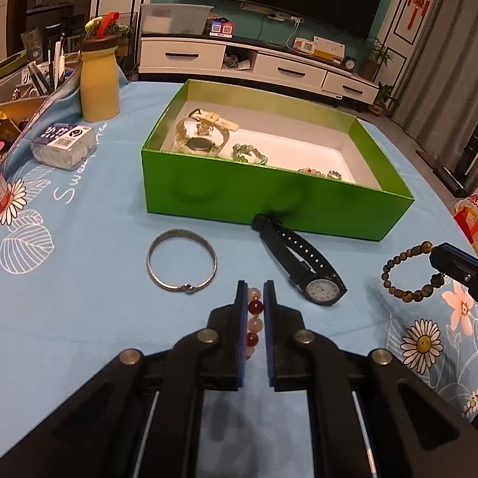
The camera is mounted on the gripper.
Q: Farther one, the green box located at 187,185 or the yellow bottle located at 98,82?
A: The yellow bottle.
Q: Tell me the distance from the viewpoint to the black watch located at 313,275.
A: 20.0 centimeters.
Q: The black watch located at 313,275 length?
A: 11.0 centimeters.
